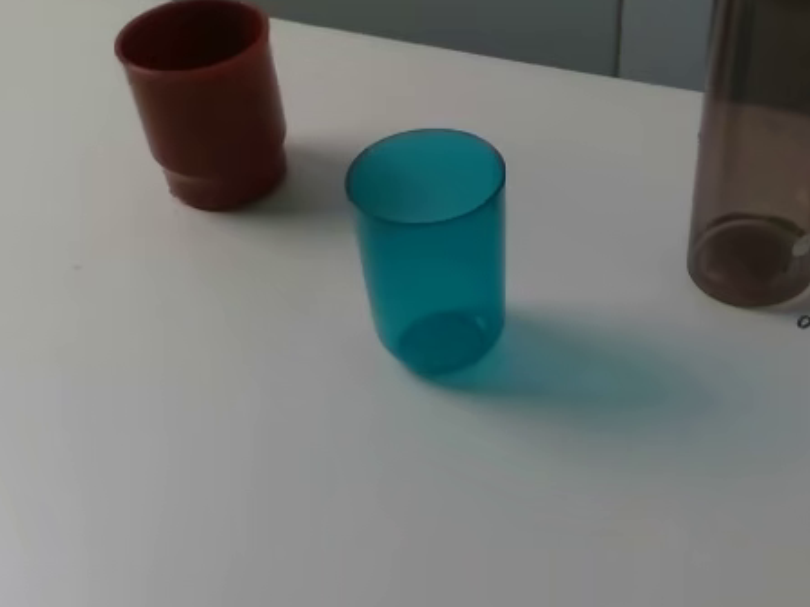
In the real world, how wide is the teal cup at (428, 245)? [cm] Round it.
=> 5 centimetres
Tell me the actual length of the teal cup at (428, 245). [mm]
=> 95 millimetres
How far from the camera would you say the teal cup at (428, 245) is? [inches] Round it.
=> 15 inches
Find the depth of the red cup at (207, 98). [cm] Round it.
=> 49 centimetres
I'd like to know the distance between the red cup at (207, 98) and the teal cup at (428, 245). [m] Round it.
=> 0.16 metres
